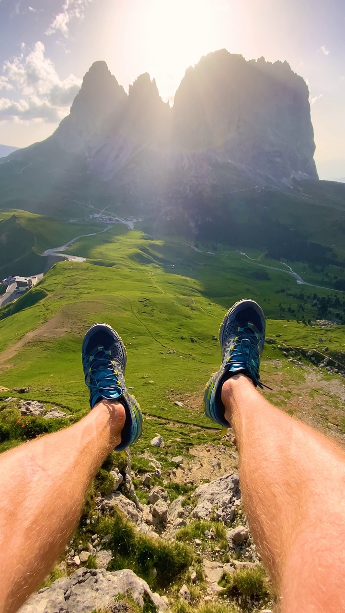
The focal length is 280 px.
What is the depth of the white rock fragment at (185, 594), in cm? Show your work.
Opposite edges: (184, 584), (184, 600)
Physical size ≈ 30.0 cm
Apparent size = 600 - 584 = 16 px
Distance from the camera = focal length * physical size / apparent size = 280 * 30.0 / 16 = 525.0 cm
